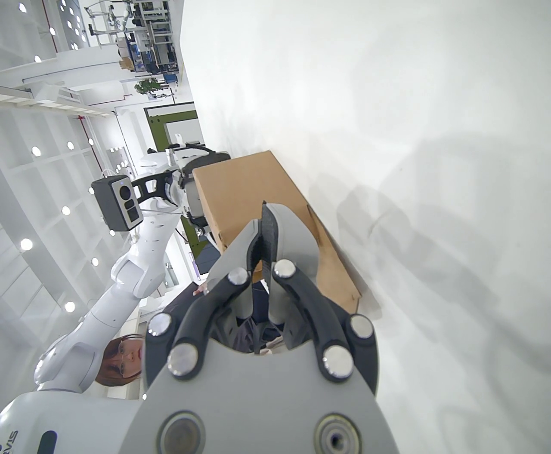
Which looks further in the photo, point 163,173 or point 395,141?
point 163,173

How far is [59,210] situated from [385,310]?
262.36 inches

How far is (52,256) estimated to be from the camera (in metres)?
4.003

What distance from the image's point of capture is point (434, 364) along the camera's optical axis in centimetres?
9.7

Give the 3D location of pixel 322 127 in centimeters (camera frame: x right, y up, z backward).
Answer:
(3.3, 5.7, -12.9)

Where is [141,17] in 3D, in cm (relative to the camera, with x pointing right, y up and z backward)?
(-279.3, 432.4, -406.7)

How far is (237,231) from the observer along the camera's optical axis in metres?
0.159

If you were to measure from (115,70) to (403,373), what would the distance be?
691.5cm

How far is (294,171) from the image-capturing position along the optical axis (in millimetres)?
181

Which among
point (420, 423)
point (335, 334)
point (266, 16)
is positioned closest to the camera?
point (335, 334)

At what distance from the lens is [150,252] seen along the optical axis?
0.452m

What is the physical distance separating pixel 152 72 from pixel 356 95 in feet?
22.357

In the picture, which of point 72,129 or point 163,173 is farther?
point 72,129

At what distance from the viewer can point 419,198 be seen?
8.4cm

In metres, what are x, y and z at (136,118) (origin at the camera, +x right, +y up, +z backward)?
(-3.932, 2.891, -5.855)

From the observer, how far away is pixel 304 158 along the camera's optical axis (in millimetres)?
161

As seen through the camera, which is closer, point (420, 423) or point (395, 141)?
point (395, 141)

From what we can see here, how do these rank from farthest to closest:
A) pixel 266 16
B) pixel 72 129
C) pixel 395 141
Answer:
pixel 72 129 > pixel 266 16 > pixel 395 141

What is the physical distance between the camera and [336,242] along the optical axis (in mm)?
152

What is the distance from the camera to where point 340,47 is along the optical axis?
0.097 meters

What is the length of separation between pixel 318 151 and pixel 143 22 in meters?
6.514

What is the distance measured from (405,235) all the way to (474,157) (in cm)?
4.4

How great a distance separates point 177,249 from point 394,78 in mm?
6219
